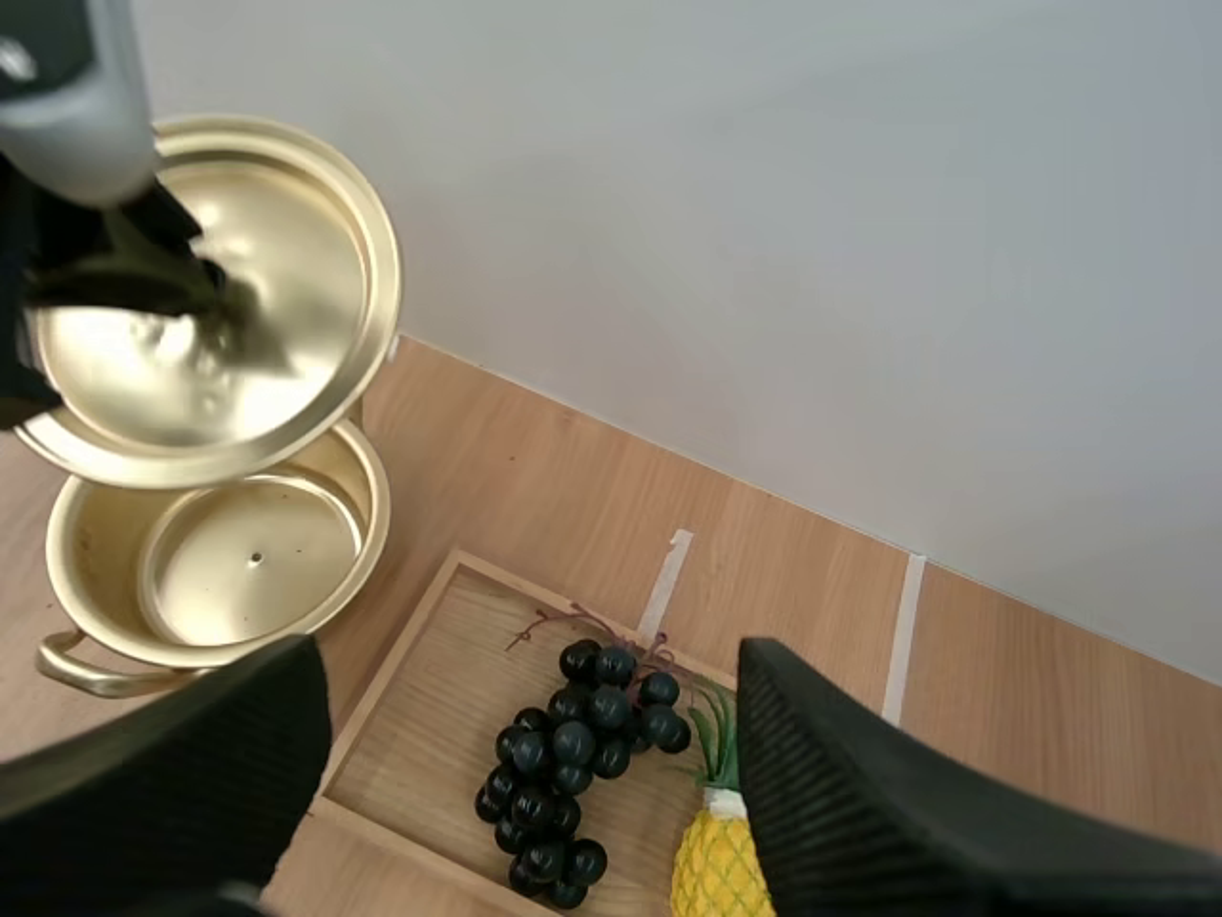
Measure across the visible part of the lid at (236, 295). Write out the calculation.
Real span ≈ 16.5 cm
Endpoints: (115, 484), (332, 149)
Span in pixels = √((332 − 115)² + (484 − 149)²) = 399 px
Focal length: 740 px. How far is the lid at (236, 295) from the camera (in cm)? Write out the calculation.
Depth = focal length × real span / span in pixels = 740 × 16.5 / 399 = 30.6 cm
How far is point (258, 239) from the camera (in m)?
0.32
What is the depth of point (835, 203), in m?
0.34
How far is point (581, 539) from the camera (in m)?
0.50
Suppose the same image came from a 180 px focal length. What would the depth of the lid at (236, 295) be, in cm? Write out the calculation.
Depth = focal length × real span / span in pixels = 180 × 16.5 / 399 = 7.4 cm
